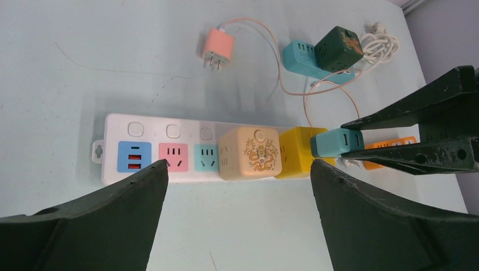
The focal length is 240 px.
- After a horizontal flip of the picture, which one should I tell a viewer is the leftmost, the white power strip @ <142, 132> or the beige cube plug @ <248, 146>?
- the beige cube plug
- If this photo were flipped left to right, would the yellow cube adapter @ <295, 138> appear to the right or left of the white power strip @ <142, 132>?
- left
